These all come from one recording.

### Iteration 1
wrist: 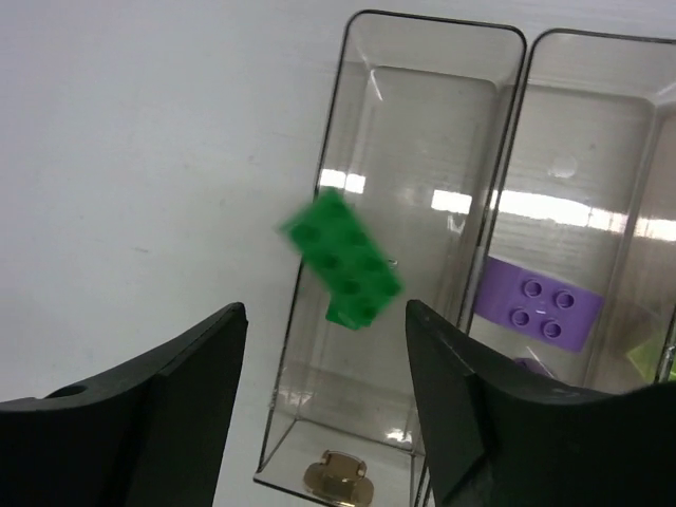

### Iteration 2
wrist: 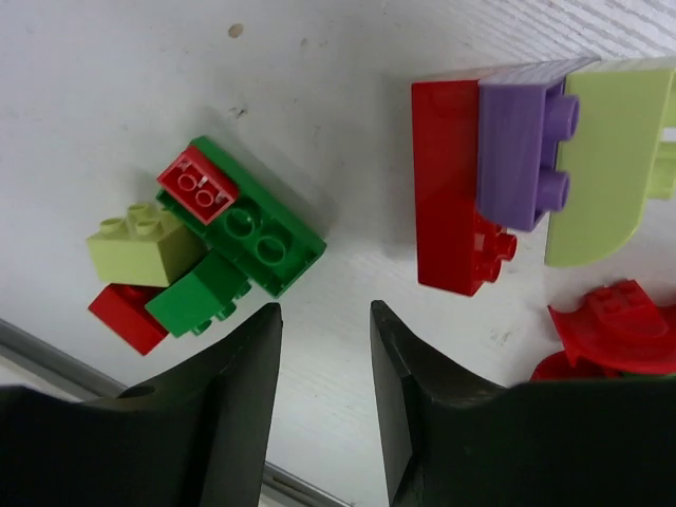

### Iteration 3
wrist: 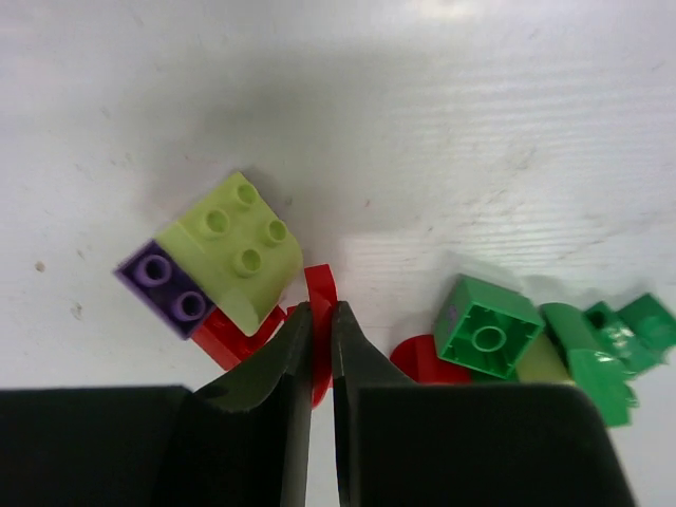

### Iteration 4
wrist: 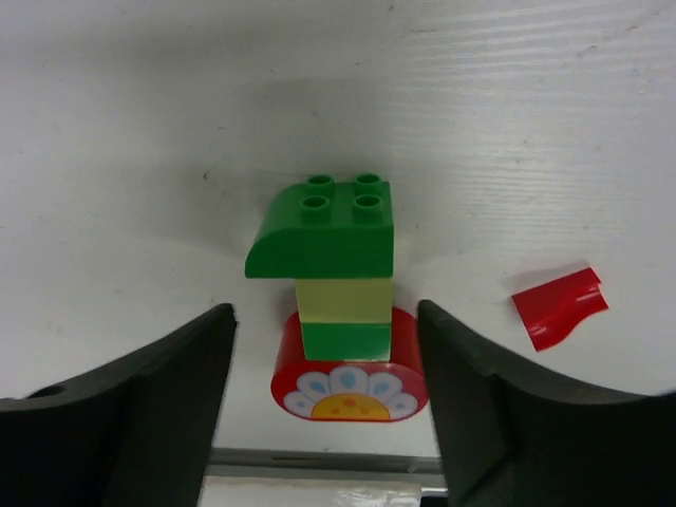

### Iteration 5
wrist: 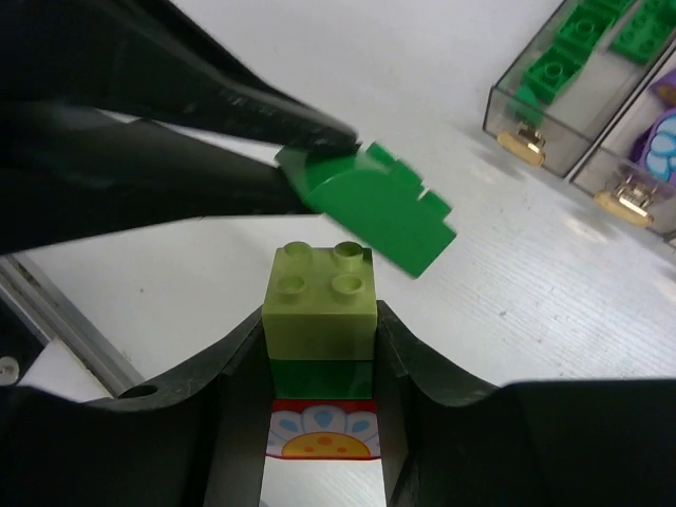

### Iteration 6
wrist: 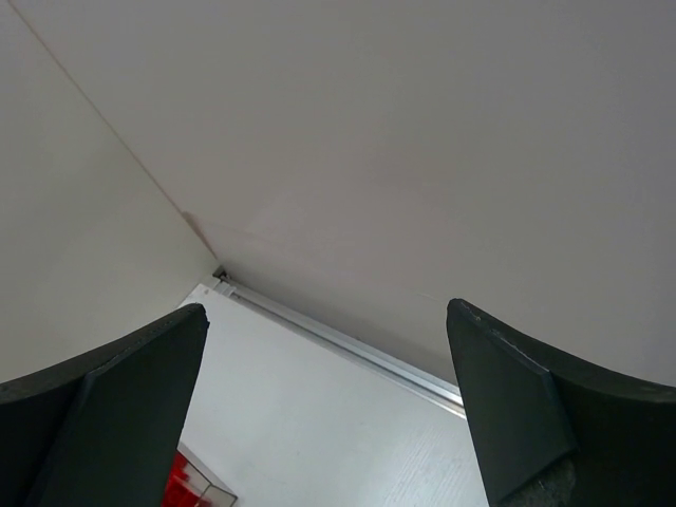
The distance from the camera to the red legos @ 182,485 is fifty centimetres.
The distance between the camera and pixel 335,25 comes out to twenty-seven centimetres.
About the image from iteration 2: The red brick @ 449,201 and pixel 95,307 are fifteen centimetres apart.
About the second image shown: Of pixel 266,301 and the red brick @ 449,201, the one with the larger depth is pixel 266,301.
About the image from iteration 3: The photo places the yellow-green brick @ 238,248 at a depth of fourteen centimetres.
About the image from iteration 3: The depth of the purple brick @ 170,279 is fourteen centimetres.
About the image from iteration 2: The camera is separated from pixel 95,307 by seventeen centimetres.
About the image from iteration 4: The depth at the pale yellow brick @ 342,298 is fourteen centimetres.
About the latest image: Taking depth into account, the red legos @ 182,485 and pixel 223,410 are twelve centimetres apart.
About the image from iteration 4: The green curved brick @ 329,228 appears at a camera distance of twelve centimetres.
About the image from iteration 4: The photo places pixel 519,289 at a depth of seventeen centimetres.
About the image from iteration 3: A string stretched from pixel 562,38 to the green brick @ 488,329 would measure eleven centimetres.
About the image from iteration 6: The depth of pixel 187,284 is seventy-eight centimetres.
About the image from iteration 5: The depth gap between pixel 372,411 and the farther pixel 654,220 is sixteen centimetres.
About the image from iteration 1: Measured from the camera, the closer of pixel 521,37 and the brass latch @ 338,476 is pixel 521,37.
